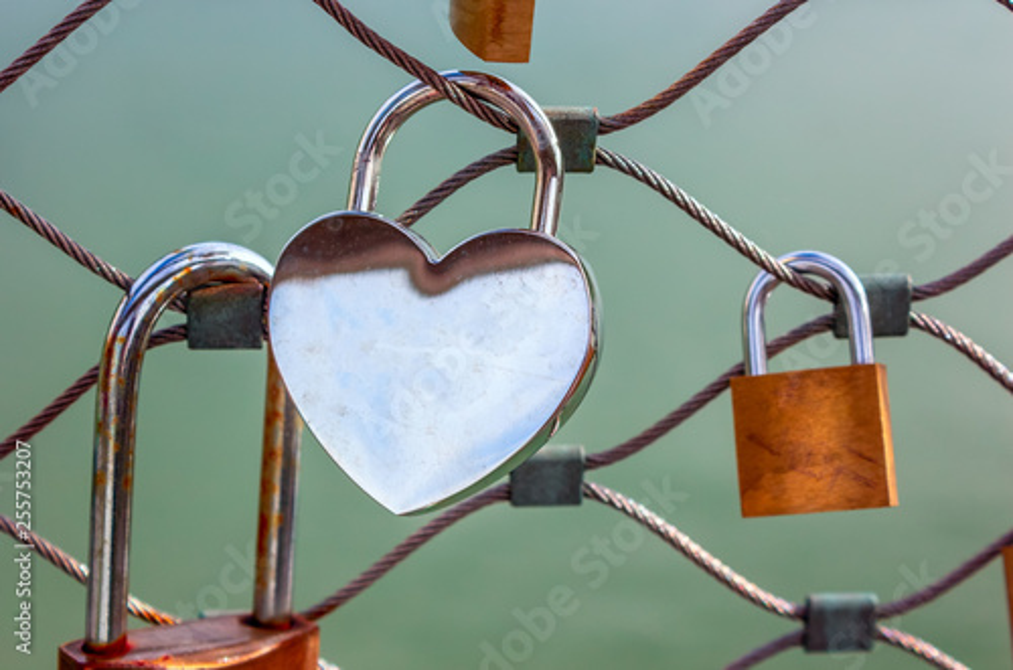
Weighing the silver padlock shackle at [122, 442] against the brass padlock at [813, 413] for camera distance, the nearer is the silver padlock shackle.
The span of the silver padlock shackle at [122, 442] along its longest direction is 58 mm.
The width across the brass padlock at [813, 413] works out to 28 mm.
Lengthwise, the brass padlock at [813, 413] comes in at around 47 mm.
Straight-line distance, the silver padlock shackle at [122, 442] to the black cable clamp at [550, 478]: 117 mm.
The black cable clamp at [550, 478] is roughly 12 mm across.
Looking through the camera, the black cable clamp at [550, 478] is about 320 mm away.
